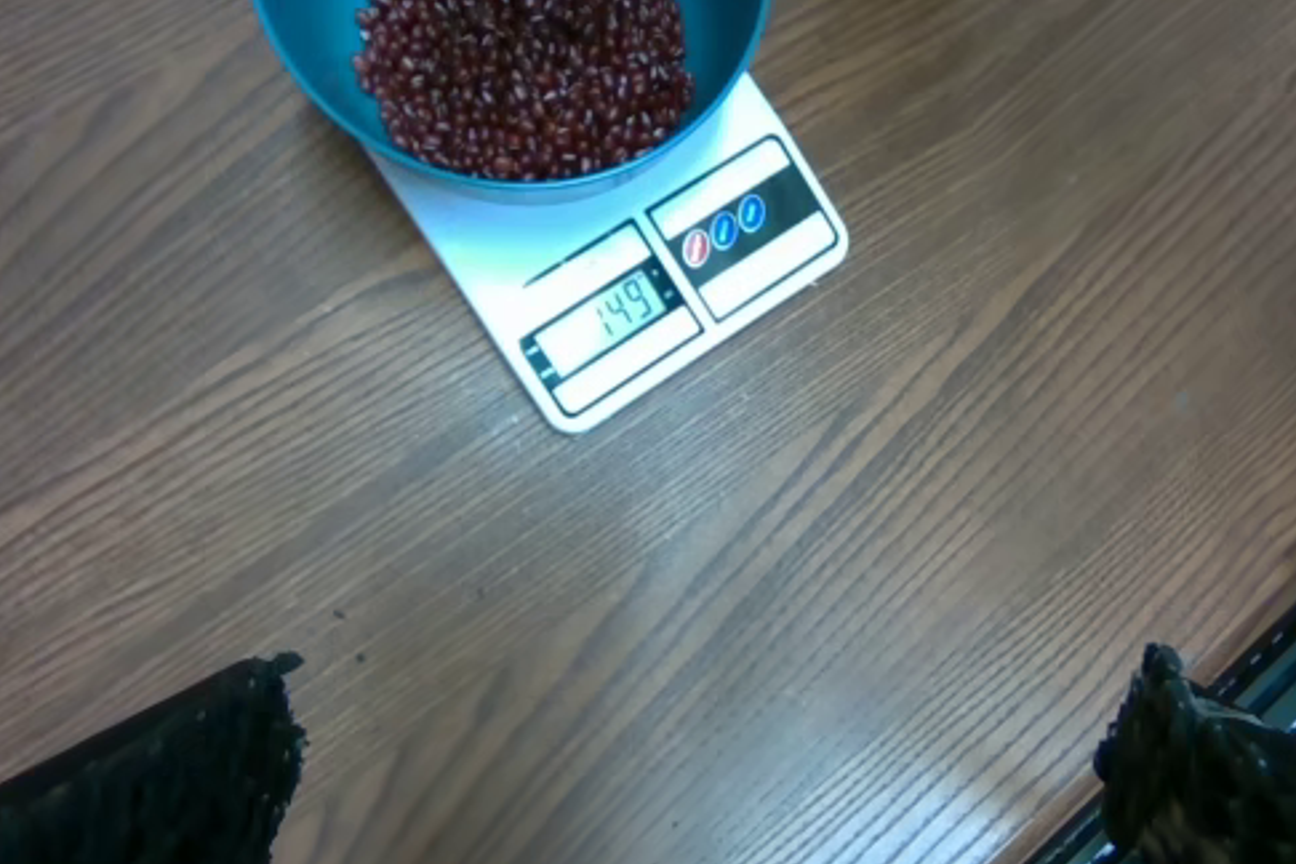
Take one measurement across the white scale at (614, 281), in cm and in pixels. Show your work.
Physical span ~ 15.1 cm
Edge pixels: (469, 303), (769, 107)
Span in the image = sqrt((769 - 469)**2 + (303 - 107)**2) = 358 px
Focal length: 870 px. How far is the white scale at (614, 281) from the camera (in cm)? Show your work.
Distance from the camera = focal length * physical span / span in the image = 870 * 15.1 / 358 = 36.7 cm
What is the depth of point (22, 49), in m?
0.35
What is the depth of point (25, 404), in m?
0.33
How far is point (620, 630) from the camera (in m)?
0.36
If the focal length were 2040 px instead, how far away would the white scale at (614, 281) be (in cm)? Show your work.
Distance from the camera = focal length * physical span / span in the image = 2040 * 15.1 / 358 = 86.0 cm
